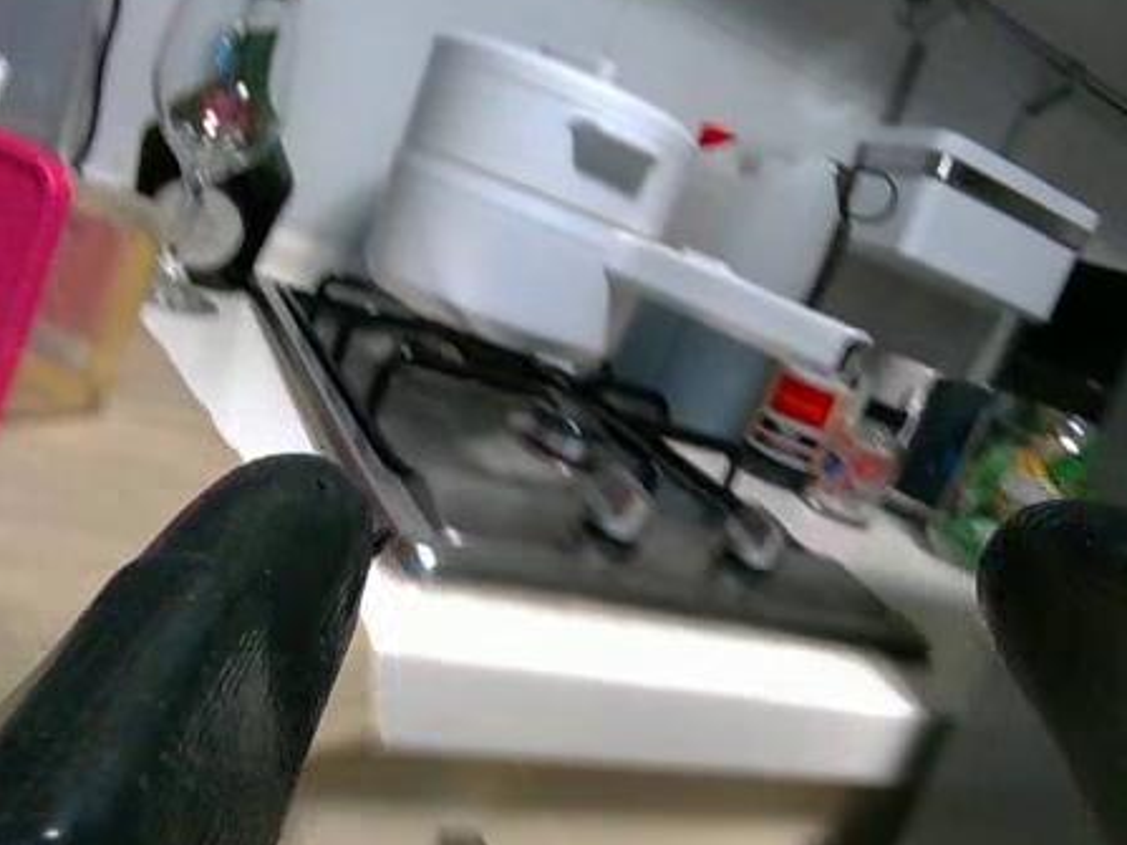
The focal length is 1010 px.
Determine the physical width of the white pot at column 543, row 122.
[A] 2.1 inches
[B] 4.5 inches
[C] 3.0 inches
C
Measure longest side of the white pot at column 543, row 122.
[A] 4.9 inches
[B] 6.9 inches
B
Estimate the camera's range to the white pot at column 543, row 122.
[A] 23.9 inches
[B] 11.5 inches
A
